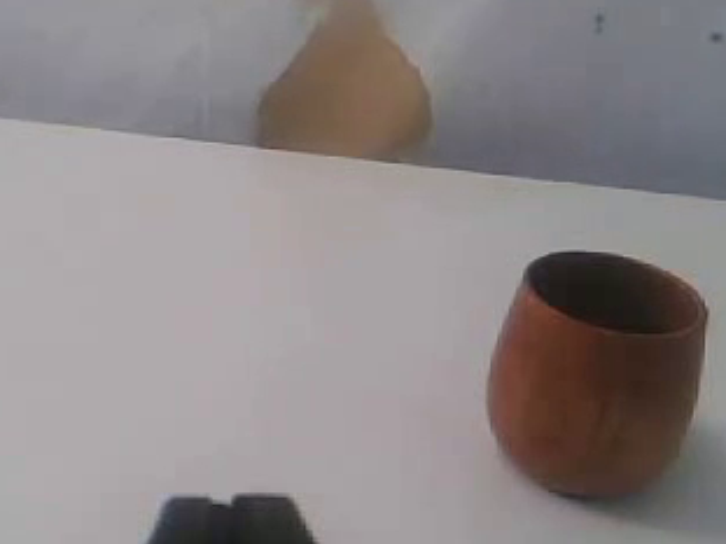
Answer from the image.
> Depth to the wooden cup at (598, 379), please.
Approx. 34.9 centimeters.
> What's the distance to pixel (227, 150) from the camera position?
Approx. 61.9 centimeters.
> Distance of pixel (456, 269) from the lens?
Approx. 52.7 centimeters.
